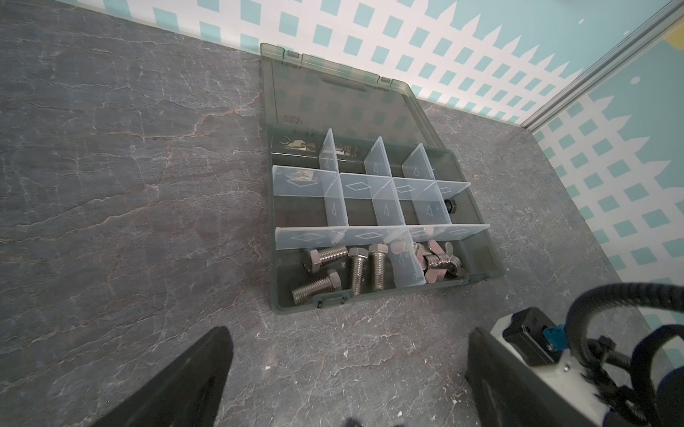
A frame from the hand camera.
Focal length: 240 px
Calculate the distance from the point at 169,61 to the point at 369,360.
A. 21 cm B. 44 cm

B. 44 cm

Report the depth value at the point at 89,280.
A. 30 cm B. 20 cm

B. 20 cm

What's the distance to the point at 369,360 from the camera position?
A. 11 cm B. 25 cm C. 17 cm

B. 25 cm

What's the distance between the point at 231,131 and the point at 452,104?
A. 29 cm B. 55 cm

B. 55 cm

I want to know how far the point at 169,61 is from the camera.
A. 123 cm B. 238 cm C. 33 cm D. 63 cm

C. 33 cm

